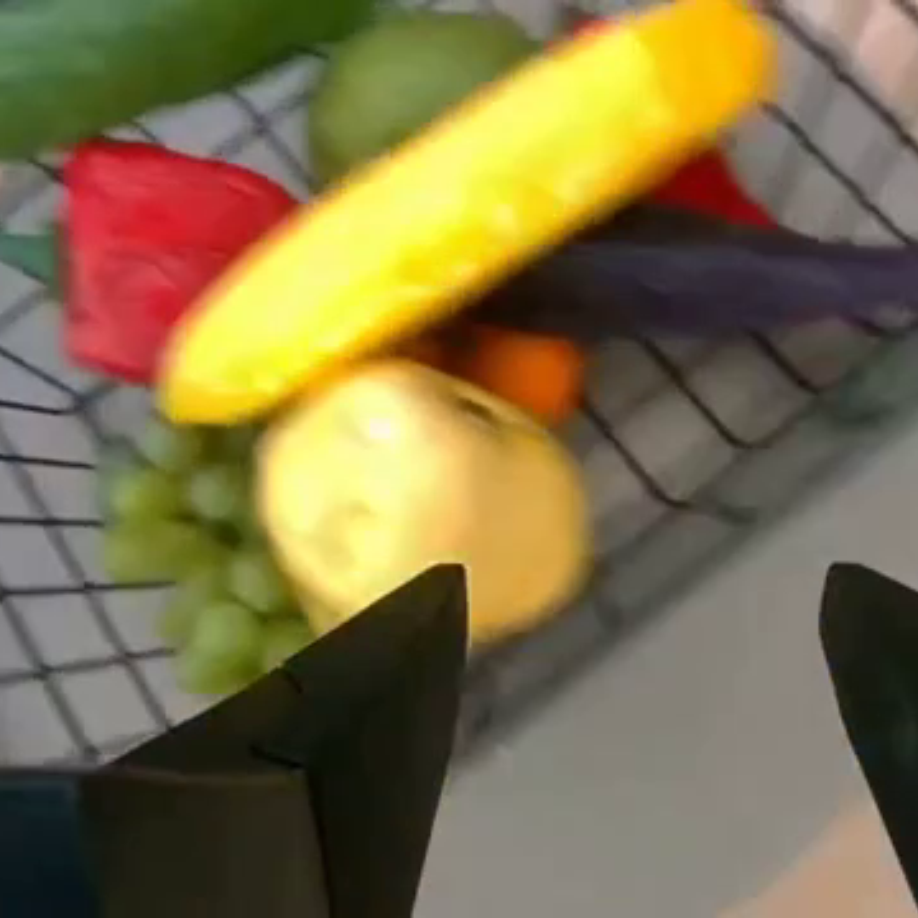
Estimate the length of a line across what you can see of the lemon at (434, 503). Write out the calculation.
True size ≈ 7.0 cm
Edges: (255, 485), (590, 519)
Size in pixels = √((590 - 255)² + (519 - 485)²) = 337 px
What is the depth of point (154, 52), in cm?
19.4
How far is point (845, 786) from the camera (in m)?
0.239
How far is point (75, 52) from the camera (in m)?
0.187
